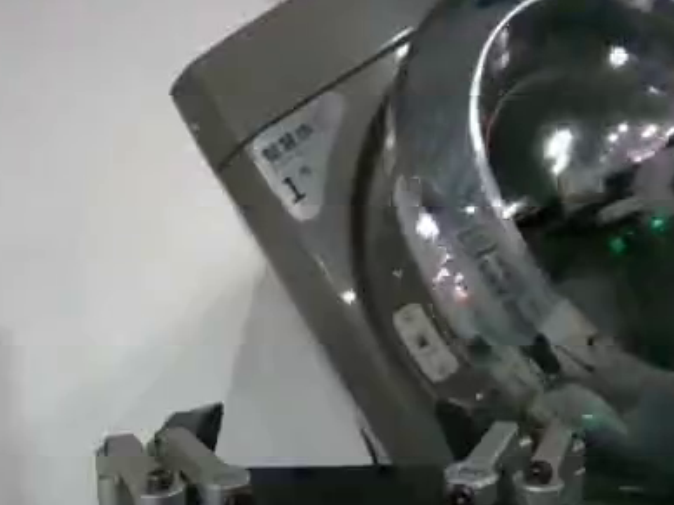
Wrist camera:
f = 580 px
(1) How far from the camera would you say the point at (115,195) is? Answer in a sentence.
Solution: The point at (115,195) has a depth from the camera of 146 cm.
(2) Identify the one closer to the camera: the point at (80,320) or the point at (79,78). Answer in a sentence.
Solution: Of the point at (80,320) and the point at (79,78), the camera is closer to the point at (80,320).
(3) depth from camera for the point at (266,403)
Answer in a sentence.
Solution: Seen from the camera, the point at (266,403) lies at a depth of 130 cm.
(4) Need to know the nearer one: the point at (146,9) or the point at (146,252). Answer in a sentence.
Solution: Of the point at (146,9) and the point at (146,252), the camera is closer to the point at (146,252).
